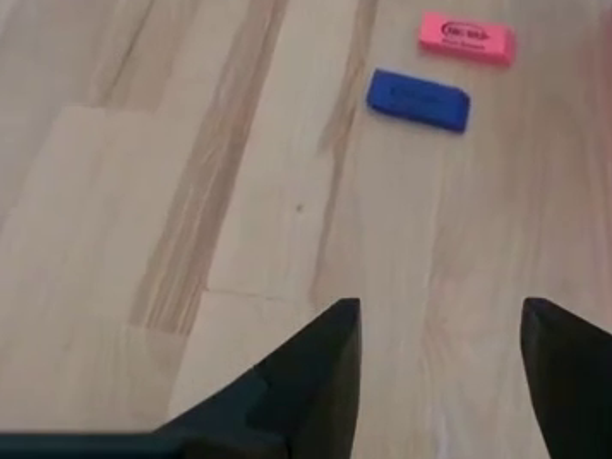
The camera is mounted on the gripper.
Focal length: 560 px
<question>the depth at the surface at <309, 173>? Tell me briefly.</question>
<answer>26.1 centimeters from the camera.</answer>
<question>The surface at <23, 240>: less than 15 centimeters from camera? Write 1 for yes and 0 for no.</question>
<answer>0</answer>
<question>What is the depth value of the surface at <414, 413>? Tell me briefly.</question>
<answer>Maybe 21.5 centimeters.</answer>
<question>I need to know if the surface at <549, 218> is closer than 39 centimeters to the camera. Write 1 for yes and 0 for no.</question>
<answer>1</answer>
<question>Measure how far the surface at <414, 413> and the surface at <23, 240> are from each other. Tell me briefly.</question>
<answer>Best guess: 18.3 centimeters.</answer>
